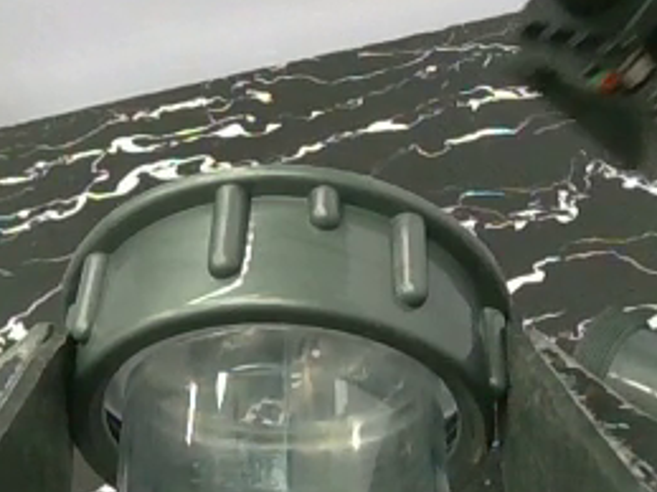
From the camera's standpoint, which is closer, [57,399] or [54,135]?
[57,399]

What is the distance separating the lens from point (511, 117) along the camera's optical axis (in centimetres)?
70.8

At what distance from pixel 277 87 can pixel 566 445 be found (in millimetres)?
671

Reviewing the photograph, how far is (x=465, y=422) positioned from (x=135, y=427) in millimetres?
34

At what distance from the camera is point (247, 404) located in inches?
4.97

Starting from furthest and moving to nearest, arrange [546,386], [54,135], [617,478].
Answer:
[54,135], [546,386], [617,478]

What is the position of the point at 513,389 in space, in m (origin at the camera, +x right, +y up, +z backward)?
(0.025, -0.019, -0.134)

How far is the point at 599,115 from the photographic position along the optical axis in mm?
426

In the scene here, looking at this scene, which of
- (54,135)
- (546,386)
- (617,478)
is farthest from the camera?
(54,135)

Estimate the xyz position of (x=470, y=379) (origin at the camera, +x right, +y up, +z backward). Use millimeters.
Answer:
(18, -17, -129)

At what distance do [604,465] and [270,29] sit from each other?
0.744 meters

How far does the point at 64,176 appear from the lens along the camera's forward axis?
679 millimetres

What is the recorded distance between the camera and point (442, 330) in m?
0.128

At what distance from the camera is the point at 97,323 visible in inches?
5.20

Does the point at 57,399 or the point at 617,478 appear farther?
the point at 57,399

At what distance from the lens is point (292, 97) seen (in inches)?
29.08

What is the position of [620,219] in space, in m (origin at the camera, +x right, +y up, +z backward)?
(0.180, 0.017, -0.618)

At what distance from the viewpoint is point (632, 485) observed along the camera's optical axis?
0.079 meters

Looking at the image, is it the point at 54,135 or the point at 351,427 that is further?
the point at 54,135

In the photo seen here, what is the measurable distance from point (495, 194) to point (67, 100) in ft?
1.167

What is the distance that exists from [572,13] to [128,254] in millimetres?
303

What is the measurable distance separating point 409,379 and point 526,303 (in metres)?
0.459

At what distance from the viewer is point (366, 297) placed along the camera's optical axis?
0.124 m
